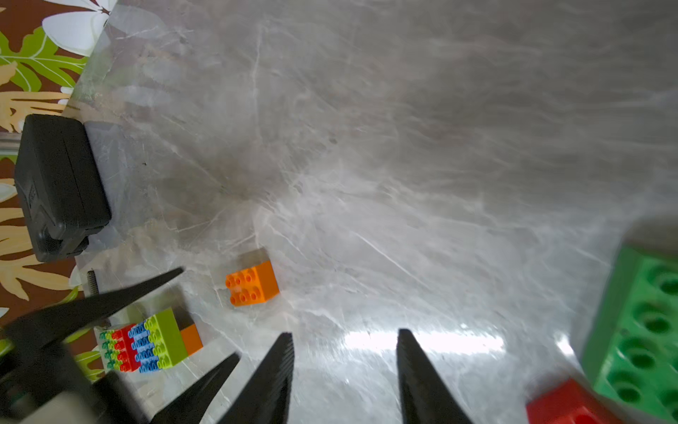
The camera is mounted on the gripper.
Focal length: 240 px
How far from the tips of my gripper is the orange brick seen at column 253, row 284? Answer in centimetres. Close to 15.3 centimetres.
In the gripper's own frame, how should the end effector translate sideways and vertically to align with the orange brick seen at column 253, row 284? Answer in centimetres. Move the gripper 8.1 centimetres left and 7.1 centimetres down.
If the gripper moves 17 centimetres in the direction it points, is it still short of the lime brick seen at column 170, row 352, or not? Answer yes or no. no
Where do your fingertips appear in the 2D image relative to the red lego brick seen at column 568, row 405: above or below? In the 2D image, the fingertips are above the red lego brick seen at column 568, row 405.
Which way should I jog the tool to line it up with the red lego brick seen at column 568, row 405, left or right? I'm going with right.
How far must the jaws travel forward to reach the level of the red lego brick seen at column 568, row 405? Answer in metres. That'd be 0.006 metres.
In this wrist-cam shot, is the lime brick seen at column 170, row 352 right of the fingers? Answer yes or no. no
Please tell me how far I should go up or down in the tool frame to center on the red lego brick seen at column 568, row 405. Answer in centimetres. The gripper should go 5.0 centimetres down.
